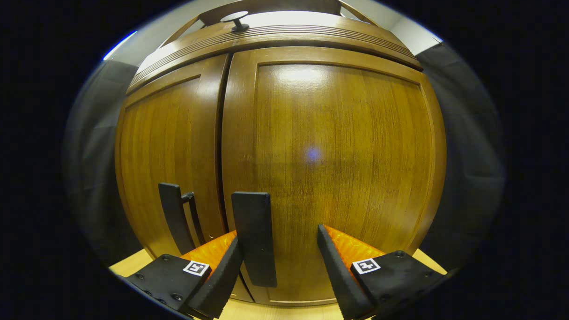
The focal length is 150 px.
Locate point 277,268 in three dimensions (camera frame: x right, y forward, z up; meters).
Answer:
(-0.008, 0.139, -0.150)

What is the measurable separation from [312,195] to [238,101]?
12.6cm

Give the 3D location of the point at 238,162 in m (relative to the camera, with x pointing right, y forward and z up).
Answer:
(-0.044, 0.137, -0.002)

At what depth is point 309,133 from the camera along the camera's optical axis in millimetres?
132

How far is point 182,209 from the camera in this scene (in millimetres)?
109

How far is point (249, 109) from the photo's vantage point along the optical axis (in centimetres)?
13.4

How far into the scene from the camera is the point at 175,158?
0.480ft

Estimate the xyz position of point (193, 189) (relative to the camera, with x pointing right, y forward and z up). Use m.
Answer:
(-0.099, 0.140, -0.036)

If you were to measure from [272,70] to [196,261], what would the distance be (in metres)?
0.201

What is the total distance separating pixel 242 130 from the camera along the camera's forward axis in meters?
0.135

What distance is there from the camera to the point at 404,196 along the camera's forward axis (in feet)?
0.405

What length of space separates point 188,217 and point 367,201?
207 millimetres

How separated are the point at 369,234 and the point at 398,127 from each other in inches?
5.30

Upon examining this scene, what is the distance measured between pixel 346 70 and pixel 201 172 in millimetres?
196

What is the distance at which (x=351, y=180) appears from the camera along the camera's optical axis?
130 mm

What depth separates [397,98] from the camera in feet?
0.394

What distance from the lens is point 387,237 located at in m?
0.127

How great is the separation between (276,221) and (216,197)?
0.066 meters
